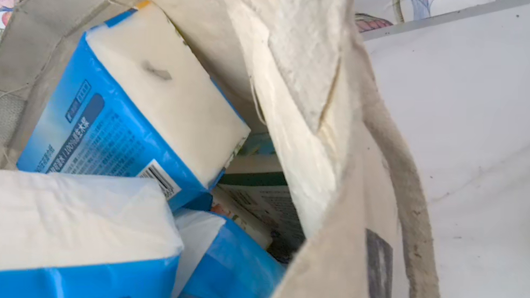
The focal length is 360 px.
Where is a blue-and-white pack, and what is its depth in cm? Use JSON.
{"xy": [137, 113], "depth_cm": 16.8}
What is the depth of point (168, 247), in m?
0.134
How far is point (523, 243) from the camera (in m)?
0.281
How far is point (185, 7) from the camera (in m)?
0.181
